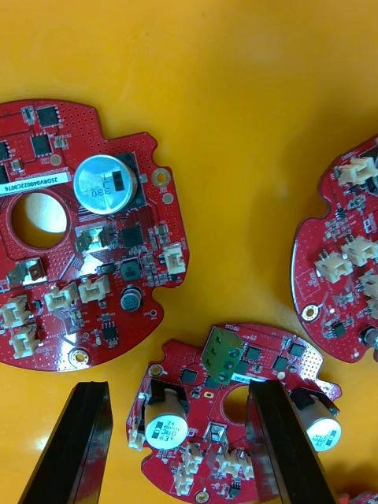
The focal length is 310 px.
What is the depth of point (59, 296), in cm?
10.1
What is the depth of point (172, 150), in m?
0.102
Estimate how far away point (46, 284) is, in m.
0.103
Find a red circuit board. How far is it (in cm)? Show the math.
Location: (204, 405)
Opposite edges: (157, 487), (284, 331)
Apparent span = sqrt((284 - 157)**2 + (487 - 331)**2) = 201 px
True span ~ 8.9 cm
Distance = focal length * true span / apparent span = 310 * 8.9 / 201 = 13.7 cm
